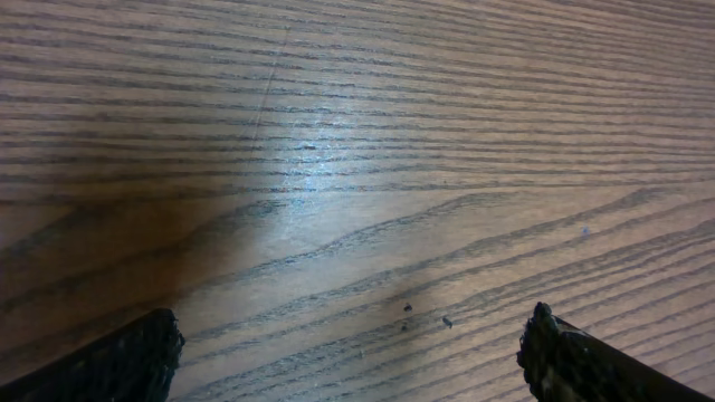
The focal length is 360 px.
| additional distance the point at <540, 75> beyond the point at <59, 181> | 5.3 cm. |
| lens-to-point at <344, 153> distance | 12.8 cm. |
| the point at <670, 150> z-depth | 18.2 cm. |
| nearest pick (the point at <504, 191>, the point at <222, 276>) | The point at <222, 276>. |
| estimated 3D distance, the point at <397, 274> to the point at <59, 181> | 10.9 cm. |
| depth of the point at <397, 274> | 13.5 cm. |
